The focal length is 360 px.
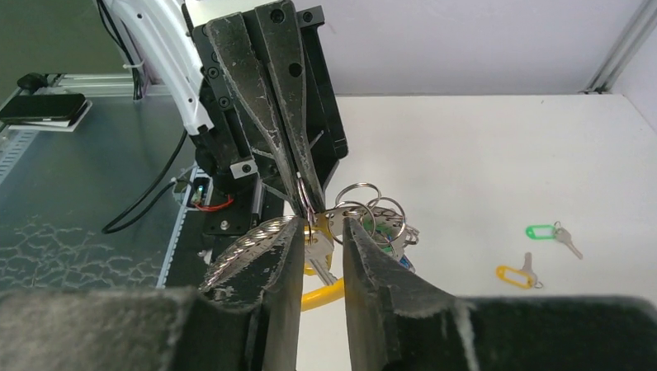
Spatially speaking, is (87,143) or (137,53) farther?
(137,53)

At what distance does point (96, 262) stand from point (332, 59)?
0.578 meters

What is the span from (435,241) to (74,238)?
1.821 ft

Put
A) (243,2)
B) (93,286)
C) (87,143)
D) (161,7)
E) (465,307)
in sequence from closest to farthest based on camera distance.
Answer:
(465,307), (243,2), (161,7), (93,286), (87,143)

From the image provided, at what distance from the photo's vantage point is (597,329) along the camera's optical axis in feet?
0.105

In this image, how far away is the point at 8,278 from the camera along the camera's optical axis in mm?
505

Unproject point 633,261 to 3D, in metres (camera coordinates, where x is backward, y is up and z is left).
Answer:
(-0.509, -0.110, -0.441)

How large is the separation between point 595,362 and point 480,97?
2.623 ft

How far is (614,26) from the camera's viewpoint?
70.0 cm

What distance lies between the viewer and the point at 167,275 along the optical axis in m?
0.504

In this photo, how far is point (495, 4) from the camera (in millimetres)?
671

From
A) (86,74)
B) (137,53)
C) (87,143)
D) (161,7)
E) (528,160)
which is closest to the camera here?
(161,7)

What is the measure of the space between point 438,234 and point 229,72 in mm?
438

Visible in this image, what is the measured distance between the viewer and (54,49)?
2.675 feet

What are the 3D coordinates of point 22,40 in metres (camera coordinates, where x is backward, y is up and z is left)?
(-0.818, 0.338, 0.714)

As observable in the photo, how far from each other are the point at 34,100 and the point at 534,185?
99.0cm

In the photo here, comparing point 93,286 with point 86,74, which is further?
point 86,74

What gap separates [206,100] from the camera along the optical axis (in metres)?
0.369

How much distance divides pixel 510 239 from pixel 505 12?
447 mm

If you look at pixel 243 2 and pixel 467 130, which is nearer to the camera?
pixel 243 2

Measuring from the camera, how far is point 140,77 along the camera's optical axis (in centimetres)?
76.7

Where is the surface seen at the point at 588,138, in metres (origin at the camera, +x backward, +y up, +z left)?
(-0.665, 0.090, -0.492)

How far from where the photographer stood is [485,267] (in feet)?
1.669
